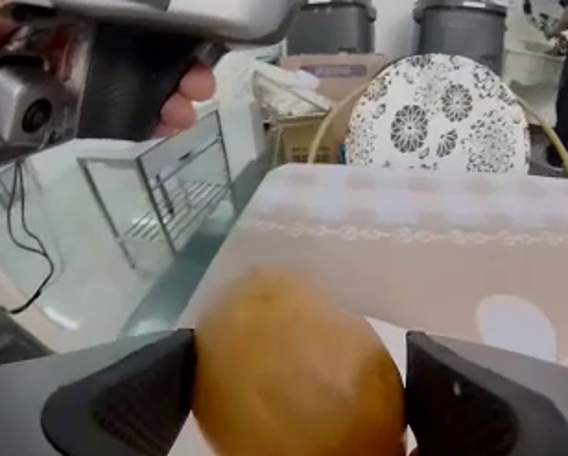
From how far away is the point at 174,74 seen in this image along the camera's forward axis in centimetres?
10.1

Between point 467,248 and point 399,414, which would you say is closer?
point 399,414

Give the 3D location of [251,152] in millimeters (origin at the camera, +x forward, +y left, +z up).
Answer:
(1792, 216, 501)

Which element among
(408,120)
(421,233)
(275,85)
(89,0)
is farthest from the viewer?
(275,85)

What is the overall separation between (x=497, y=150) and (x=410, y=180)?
35.9 cm

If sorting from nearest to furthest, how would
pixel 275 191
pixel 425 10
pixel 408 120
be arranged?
pixel 275 191, pixel 408 120, pixel 425 10

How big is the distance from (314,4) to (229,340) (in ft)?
5.848

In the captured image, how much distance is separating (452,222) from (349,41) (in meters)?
1.586

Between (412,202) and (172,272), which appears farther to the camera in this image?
(172,272)

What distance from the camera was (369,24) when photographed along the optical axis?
1.384 meters

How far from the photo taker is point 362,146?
1.836 feet

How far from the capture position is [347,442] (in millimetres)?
63

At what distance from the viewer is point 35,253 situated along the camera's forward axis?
157.4cm

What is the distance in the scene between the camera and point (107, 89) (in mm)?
103

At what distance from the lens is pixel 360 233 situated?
0.250 meters

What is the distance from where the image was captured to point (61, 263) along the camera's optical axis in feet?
4.890

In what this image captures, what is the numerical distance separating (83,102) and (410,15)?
2422mm

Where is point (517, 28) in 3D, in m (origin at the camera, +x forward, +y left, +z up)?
(1.462, -1.850, 1.516)

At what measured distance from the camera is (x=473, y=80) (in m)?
0.469

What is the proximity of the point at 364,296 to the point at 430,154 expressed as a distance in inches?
18.60

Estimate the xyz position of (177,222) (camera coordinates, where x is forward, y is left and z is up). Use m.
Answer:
(1.477, 0.582, 0.024)

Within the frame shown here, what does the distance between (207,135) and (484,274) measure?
4.797 feet

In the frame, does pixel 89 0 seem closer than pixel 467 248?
Yes
